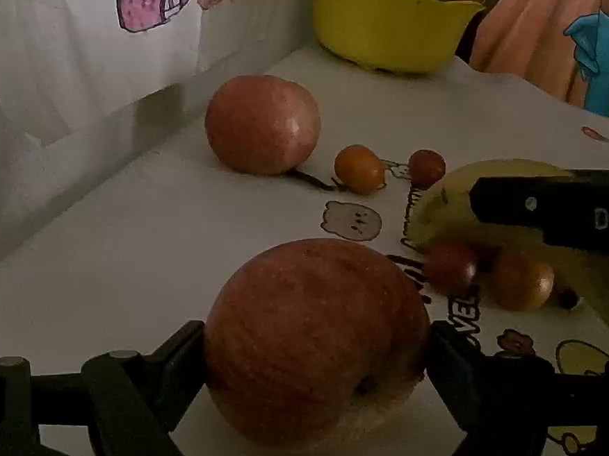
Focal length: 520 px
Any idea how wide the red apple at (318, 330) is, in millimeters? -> ~57 mm.
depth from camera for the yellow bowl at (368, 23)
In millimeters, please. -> ~513 mm.
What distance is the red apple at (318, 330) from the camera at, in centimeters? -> ~12 cm.
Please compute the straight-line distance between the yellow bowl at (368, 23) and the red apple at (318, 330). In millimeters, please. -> ~454 mm.
